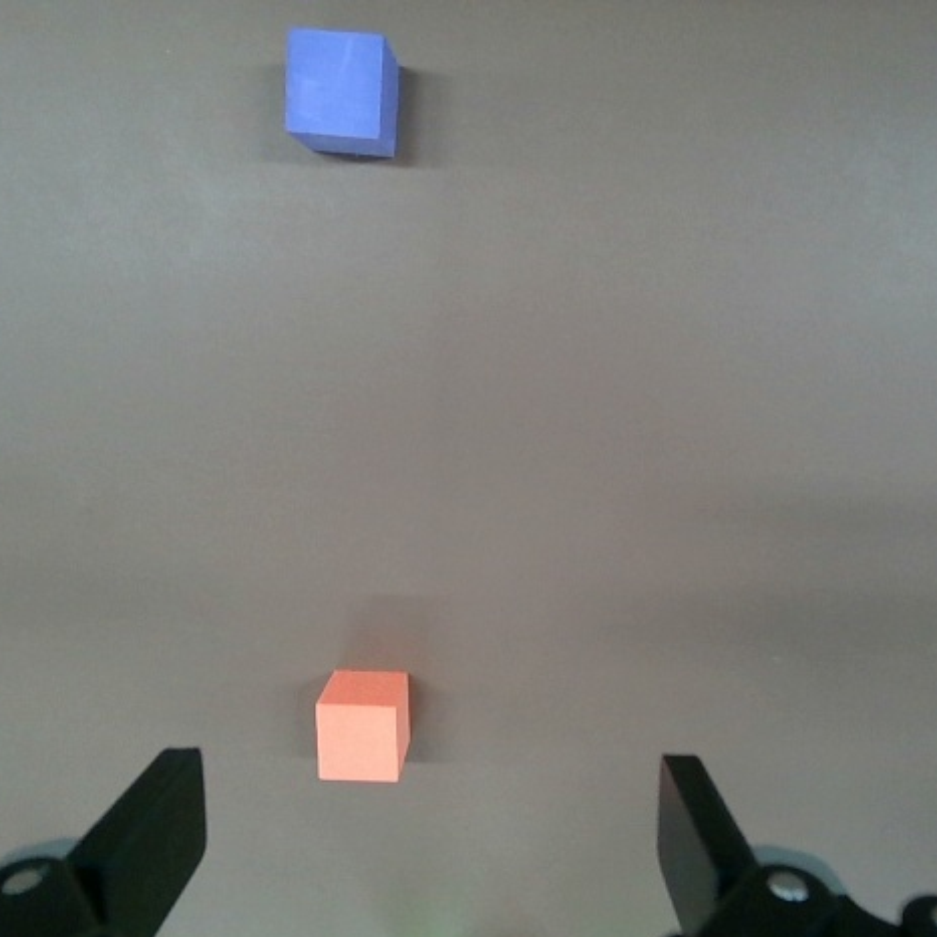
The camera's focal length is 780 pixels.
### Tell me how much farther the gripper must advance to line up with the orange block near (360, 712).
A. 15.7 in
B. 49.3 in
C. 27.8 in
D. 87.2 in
A

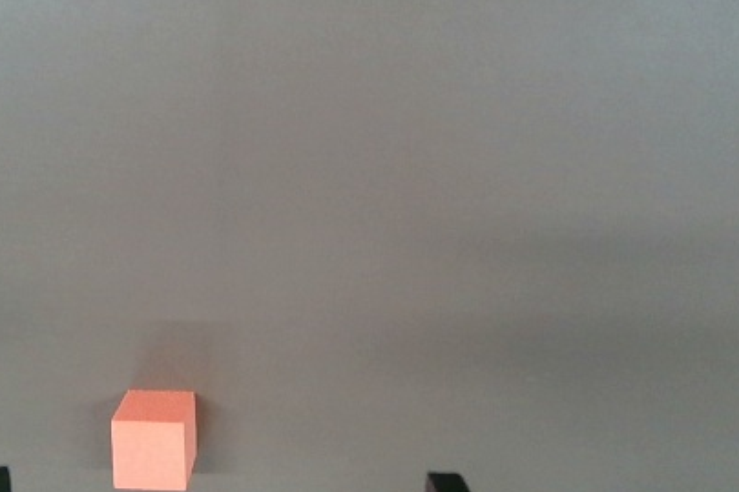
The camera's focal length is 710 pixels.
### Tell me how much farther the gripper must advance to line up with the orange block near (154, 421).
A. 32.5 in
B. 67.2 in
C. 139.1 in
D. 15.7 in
D

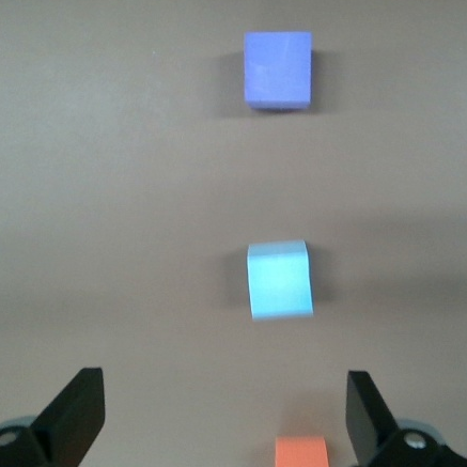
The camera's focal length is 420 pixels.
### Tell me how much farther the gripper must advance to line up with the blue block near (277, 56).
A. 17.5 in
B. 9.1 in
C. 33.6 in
B

